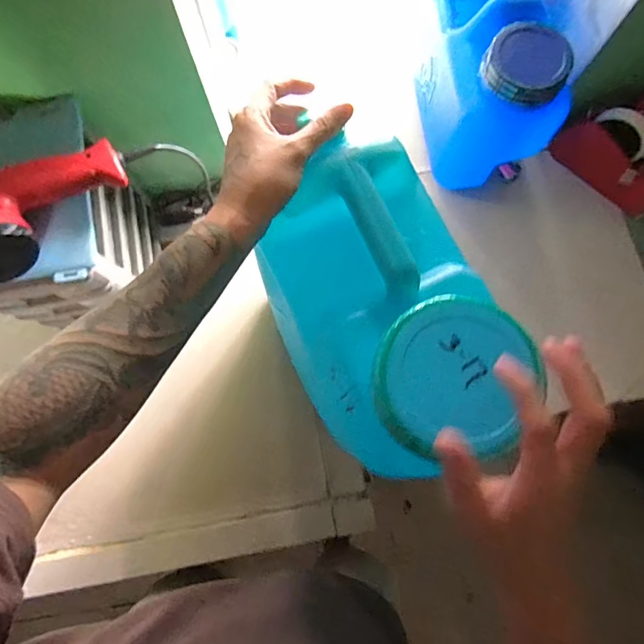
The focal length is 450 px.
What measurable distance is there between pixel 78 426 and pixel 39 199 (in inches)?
12.68

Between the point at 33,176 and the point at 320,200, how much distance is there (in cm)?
33.3

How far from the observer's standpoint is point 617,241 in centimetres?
75.6

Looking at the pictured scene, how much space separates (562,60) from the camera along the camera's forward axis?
1.865 feet

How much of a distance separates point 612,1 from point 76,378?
788mm

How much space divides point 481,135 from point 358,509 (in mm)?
593

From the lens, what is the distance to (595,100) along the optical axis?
2.386 ft

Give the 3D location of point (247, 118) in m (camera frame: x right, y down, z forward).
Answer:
(-0.060, -0.160, 0.351)

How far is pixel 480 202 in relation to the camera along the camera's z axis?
0.789 m

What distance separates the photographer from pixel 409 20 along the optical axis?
2.897 ft

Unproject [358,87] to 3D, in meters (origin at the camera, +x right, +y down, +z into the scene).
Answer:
(0.076, -0.487, 0.929)

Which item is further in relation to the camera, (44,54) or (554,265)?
(554,265)

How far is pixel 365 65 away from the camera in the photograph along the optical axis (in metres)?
0.913

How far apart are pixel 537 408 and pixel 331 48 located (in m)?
0.878

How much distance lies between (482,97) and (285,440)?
1.996ft

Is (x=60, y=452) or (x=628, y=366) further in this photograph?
(x=628, y=366)

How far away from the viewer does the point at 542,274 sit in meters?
0.770

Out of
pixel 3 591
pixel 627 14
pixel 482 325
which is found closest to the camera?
pixel 3 591

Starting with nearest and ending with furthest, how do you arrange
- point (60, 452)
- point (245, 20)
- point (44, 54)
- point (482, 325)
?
point (60, 452) → point (482, 325) → point (44, 54) → point (245, 20)

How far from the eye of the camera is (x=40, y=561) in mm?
689

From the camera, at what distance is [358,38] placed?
895 mm

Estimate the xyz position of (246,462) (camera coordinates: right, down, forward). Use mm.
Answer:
(-132, 244, 778)

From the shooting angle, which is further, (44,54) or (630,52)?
(630,52)
